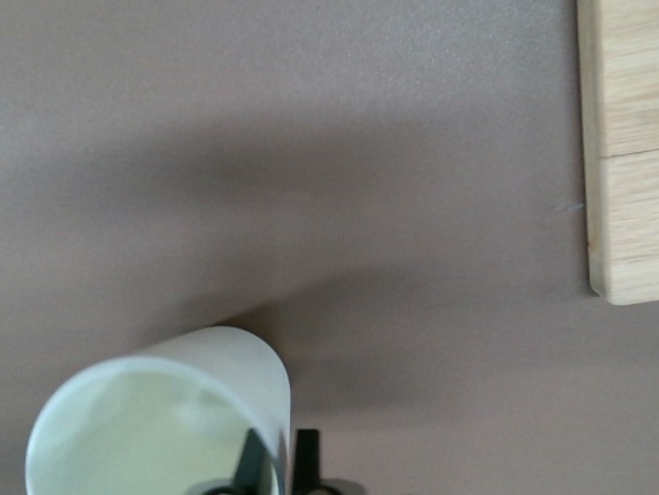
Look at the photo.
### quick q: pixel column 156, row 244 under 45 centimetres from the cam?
Yes

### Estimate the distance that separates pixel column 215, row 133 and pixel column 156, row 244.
Best guess: 5.0 centimetres.

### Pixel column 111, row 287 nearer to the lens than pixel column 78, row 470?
No

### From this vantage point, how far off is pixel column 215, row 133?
It's about 18.8 centimetres away.

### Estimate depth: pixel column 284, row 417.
The camera is 16.9 centimetres from pixel column 284, row 417.

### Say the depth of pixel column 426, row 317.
The camera is 20.3 centimetres from pixel column 426, row 317.

